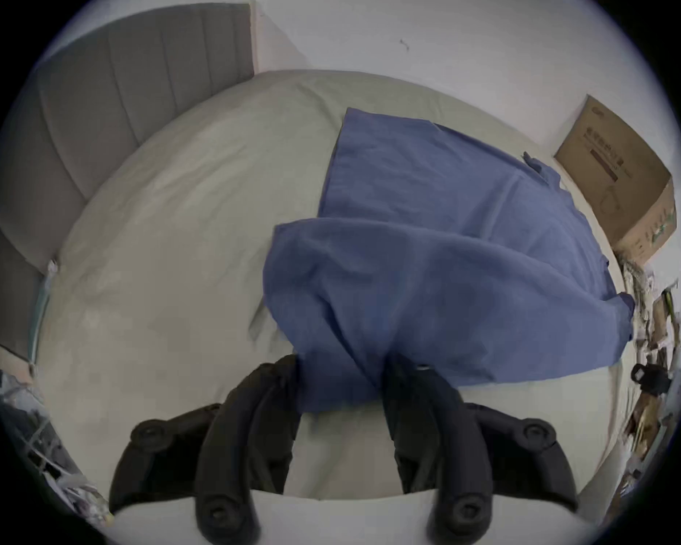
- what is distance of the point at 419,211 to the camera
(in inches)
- 6.5 in
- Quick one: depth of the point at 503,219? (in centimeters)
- 18.0 cm
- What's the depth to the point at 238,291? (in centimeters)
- 11.7 cm
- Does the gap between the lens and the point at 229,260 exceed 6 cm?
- yes
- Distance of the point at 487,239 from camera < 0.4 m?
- yes
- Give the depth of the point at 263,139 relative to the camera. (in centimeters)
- 20.3 cm
